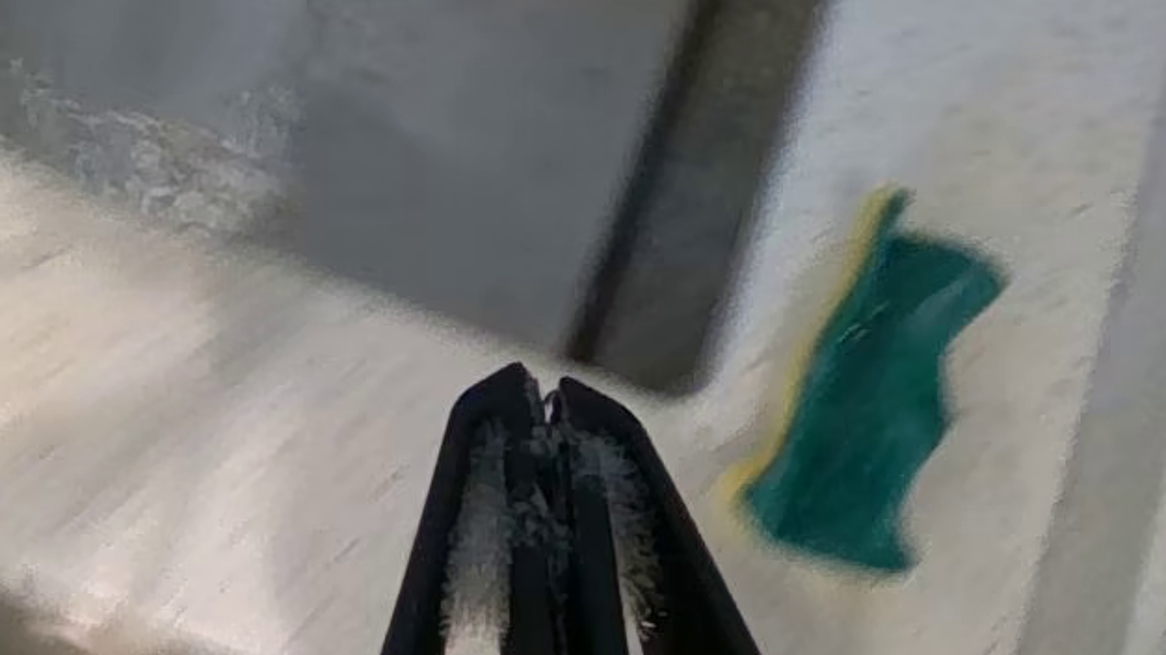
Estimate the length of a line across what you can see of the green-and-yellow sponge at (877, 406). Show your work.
True size ≈ 9.9 cm
Edges: (800, 557), (964, 241)
Apparent size = √((964 - 800)² + (557 - 241)²) = 356 px
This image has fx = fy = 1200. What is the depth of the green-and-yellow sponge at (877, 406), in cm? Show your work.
Depth = focal length × true size / apparent size = 1200 × 9.9 / 356 = 33.4 cm
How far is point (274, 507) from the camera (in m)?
0.308
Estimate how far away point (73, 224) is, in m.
0.320
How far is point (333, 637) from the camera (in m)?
0.301
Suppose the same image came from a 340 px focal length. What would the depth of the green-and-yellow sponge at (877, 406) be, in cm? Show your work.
Depth = focal length × true size / apparent size = 340 × 9.9 / 356 = 9.5 cm
